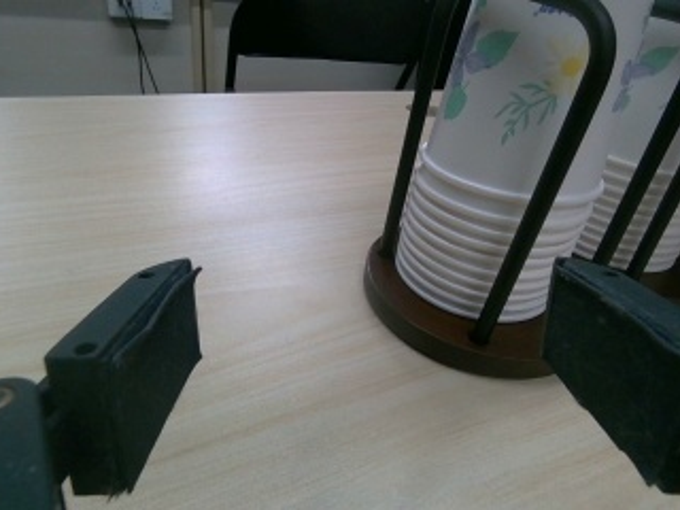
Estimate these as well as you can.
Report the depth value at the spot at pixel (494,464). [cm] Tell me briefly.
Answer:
Close to 15.0 cm.
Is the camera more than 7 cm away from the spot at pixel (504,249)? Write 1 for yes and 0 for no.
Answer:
1
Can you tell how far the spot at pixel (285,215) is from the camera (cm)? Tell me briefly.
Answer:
I'd say 27.4 cm.
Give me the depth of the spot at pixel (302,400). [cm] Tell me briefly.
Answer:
Maybe 16.2 cm.
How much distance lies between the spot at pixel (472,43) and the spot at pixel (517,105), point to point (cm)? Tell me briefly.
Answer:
approx 2.7 cm
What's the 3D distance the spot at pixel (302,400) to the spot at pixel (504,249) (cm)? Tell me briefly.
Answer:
Estimated: 9.2 cm.
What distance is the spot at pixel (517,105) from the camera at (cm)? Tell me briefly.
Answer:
15.2 cm or so.
